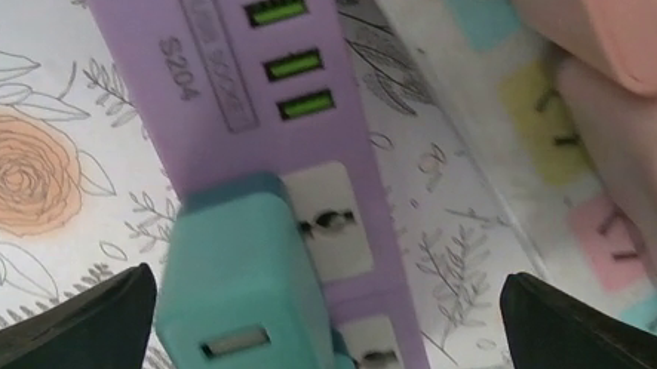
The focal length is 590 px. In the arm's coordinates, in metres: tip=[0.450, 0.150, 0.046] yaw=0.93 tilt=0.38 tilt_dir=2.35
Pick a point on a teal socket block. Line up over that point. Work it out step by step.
Teal socket block: pixel (243, 323)
Going straight down, the gripper lands at: (326, 281)
Gap right in the picture ~ -0.016 m
Gap up in the picture ~ 0.022 m, after correcting for the viewing angle (in raw pixels, the point is below the landing spot)
Picture right, in the arm's axes = (cos(yaw), sin(yaw)) = (cos(0.93), sin(0.93)) = (0.598, 0.802)
Picture up, in the arm's axes = (-sin(yaw), cos(yaw)) = (-0.802, 0.598)
Move = gap right * picture right + gap up * picture up = -0.016 * (0.598, 0.802) + 0.022 * (-0.802, 0.598) = (-0.027, 0.000) m
New position = tip + move = (0.450, 0.150) + (-0.027, 0.000) = (0.423, 0.150) m
Distance to move = sqrt((-0.027)**2 + 0.000**2) = 0.027 m
Lined up before moving (within 0.02 m)? 0.027 >= 0.02, so no
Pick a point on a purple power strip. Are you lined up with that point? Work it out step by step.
Purple power strip: pixel (171, 8)
Going straight down, the gripper lands at: (326, 281)
Gap right in the picture ~ -0.032 m
Gap up in the picture ~ 0.067 m
Picture right, in the arm's axes = (cos(yaw), sin(yaw)) = (cos(0.93), sin(0.93)) = (0.598, 0.802)
Picture up, in the arm's axes = (-sin(yaw), cos(yaw)) = (-0.802, 0.598)
Move = gap right * picture right + gap up * picture up = -0.032 * (0.598, 0.802) + 0.067 * (-0.802, 0.598) = (-0.073, 0.014) m
New position = tip + move = (0.450, 0.150) + (-0.073, 0.014) = (0.377, 0.164) m
Distance to move = sqrt((-0.073)**2 + 0.014**2) = 0.074 m
Lined up (within 0.02 m)? 0.074 >= 0.02, so no
